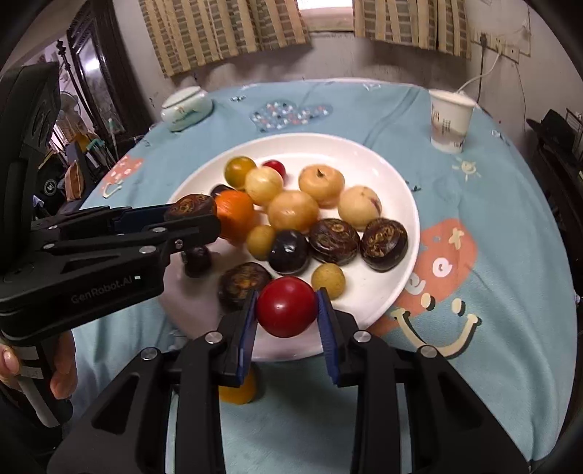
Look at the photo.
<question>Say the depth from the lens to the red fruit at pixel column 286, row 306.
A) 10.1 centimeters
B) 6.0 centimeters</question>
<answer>A) 10.1 centimeters</answer>
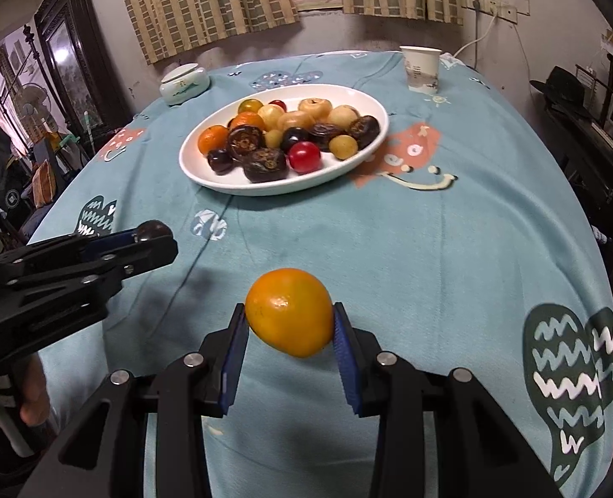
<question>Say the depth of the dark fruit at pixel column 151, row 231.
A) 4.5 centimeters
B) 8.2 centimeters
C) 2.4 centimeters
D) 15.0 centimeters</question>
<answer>D) 15.0 centimeters</answer>
